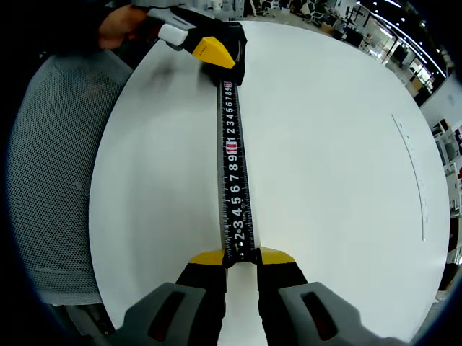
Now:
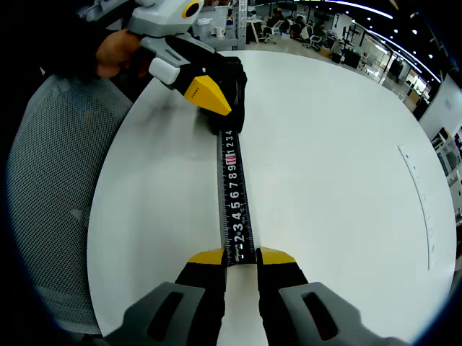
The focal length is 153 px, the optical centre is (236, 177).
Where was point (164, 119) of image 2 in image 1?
[167, 80]
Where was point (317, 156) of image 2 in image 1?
[314, 112]
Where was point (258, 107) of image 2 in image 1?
[258, 68]
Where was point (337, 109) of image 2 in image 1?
[334, 77]
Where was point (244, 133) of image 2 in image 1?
[243, 88]
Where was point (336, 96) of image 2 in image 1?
[334, 66]
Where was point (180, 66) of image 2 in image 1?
[188, 30]
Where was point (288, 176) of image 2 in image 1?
[286, 126]
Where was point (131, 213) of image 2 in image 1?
[135, 165]
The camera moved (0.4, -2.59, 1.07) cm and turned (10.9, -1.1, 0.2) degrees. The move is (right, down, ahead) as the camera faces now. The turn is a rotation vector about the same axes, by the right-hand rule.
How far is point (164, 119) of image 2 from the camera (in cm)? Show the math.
In image 1: (167, 80)
Lens distortion: too large to triangulate
Estimated depth ≈ 21.2 cm
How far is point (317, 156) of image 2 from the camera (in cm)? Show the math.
In image 1: (314, 112)
Lens distortion: too large to triangulate
Estimated depth ≈ 17.3 cm
